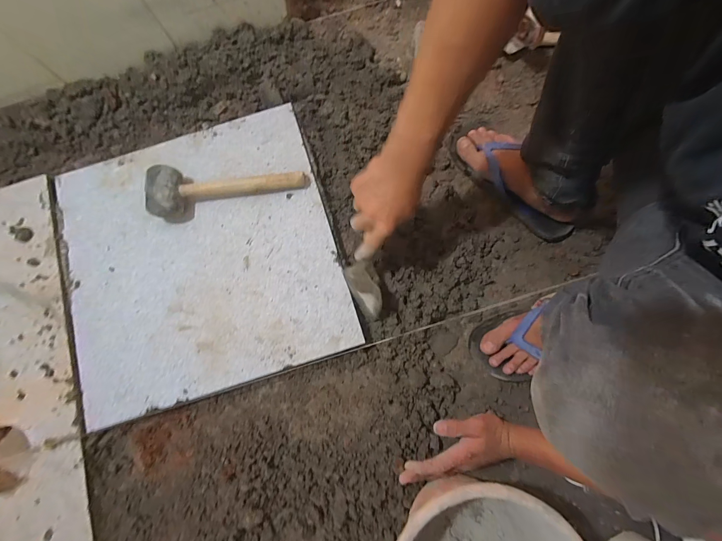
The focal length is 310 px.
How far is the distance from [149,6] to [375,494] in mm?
961

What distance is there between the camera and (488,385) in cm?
54.9

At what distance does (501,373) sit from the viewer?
1.709 ft

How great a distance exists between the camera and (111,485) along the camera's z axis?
511mm

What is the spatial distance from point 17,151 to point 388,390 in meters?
0.919

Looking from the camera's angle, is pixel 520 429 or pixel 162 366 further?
pixel 162 366

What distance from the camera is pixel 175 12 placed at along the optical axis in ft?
1.987

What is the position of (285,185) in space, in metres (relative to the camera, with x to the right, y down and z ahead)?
(-0.140, -0.157, 0.565)

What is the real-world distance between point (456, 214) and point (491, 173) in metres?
0.097

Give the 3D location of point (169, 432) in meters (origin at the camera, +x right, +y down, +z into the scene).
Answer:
(-0.331, 0.281, 0.531)

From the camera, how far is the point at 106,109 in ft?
2.159

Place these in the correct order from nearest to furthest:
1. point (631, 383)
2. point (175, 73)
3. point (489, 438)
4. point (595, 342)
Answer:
point (631, 383) < point (595, 342) < point (489, 438) < point (175, 73)

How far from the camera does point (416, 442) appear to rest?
1.667ft

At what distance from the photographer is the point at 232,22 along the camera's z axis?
649mm

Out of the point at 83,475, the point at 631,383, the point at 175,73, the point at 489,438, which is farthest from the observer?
the point at 175,73

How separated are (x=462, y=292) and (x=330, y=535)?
0.464 meters

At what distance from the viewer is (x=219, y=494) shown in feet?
1.695

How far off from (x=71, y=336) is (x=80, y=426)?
0.154 meters

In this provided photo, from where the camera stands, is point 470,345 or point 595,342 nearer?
point 595,342

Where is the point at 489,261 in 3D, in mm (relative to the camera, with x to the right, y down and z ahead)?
(237, -16, 569)

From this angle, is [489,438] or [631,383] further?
[489,438]

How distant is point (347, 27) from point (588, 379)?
824 millimetres

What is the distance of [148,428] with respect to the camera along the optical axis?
532 millimetres
